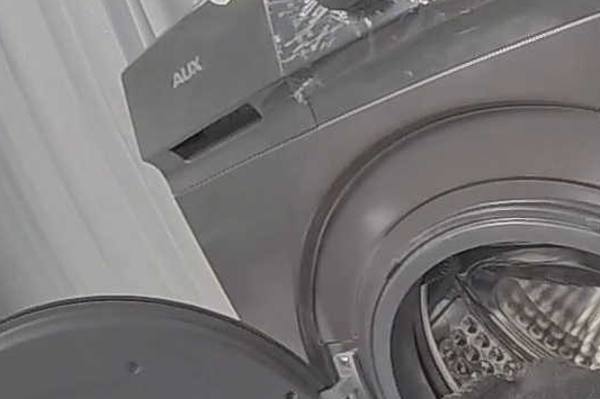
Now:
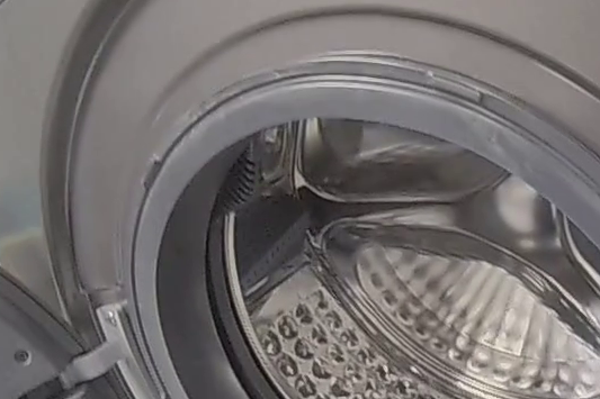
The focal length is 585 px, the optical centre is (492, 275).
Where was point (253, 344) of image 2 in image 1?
[439, 363]
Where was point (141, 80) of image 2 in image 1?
[377, 211]
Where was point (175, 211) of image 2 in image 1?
[405, 296]
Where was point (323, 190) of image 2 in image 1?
hidden
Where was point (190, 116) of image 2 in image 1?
[419, 237]
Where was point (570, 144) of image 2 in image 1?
out of view
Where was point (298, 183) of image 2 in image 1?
hidden
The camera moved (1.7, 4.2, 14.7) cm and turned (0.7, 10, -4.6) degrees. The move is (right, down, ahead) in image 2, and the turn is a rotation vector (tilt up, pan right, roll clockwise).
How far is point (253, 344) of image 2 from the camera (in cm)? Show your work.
Same point in image 1: (439, 363)
Lens distortion: too large to triangulate
Depth by eye: about 39.6 cm
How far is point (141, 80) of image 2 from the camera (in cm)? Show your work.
Same point in image 1: (377, 211)
Lens distortion: too large to triangulate
Depth by eye: about 24.0 cm
